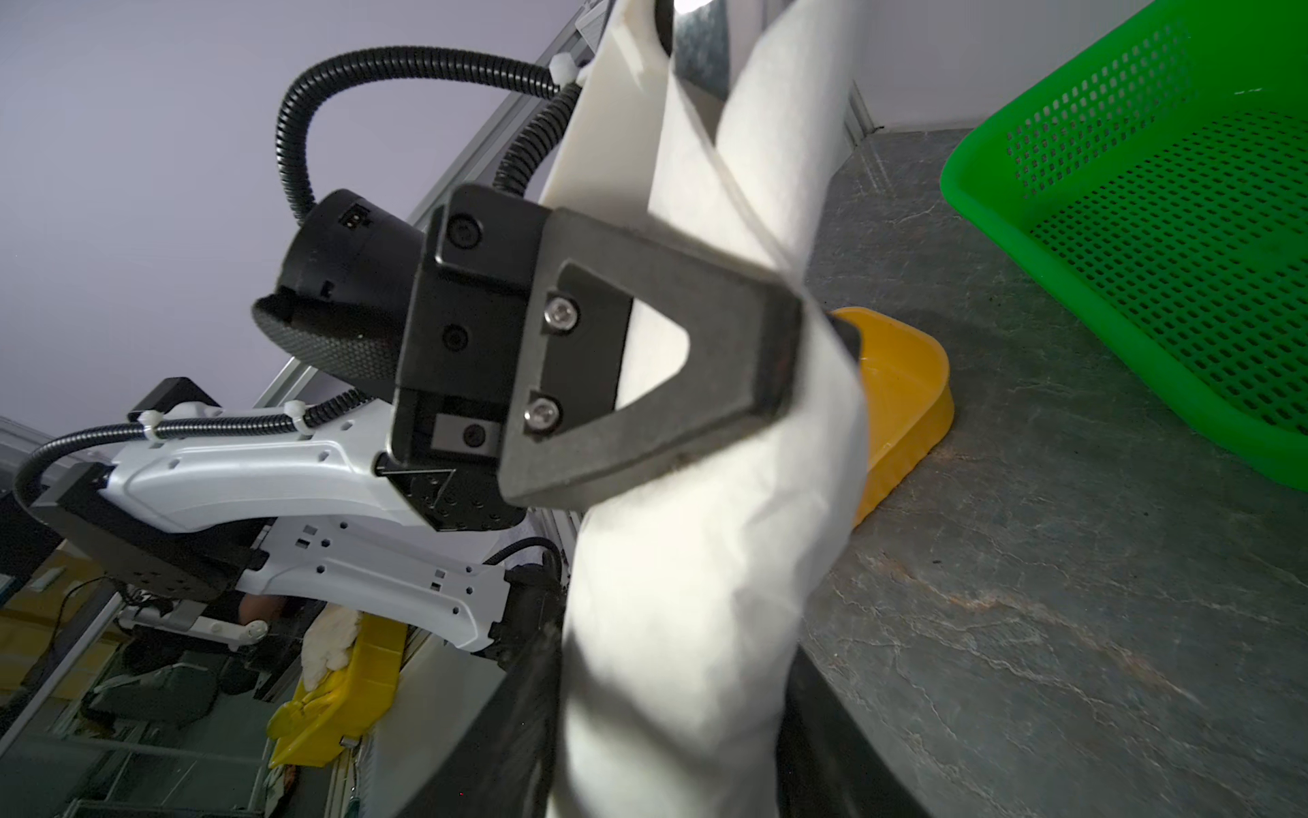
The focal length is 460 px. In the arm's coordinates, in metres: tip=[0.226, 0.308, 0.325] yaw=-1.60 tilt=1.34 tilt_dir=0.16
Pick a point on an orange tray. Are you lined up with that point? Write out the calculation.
Orange tray: at (913, 382)
Where the gripper would land, going straight down: (1002, 810)
Error right in the picture: about 0.067 m (measured parallel to the ground, though from here the point appears left of the landing spot)
Error up in the picture: about 0.287 m
Picture right, in the arm's axes = (cos(yaw), sin(yaw)) = (cos(-1.60), sin(-1.60)) = (-0.029, -1.000)
Picture up, in the arm's axes = (-sin(yaw), cos(yaw)) = (1.000, -0.029)
Move = error right * picture right + error up * picture up = 0.067 * (-0.029, -1.000) + 0.287 * (1.000, -0.029) = (0.285, -0.075) m
Target = tip + move = (0.226, 0.308) + (0.285, -0.075) = (0.511, 0.233) m
Distance to move = sqrt(0.285^2 + (-0.075)^2) = 0.295 m
Lined up (within 0.02 m)? 0.295 >= 0.02, so no
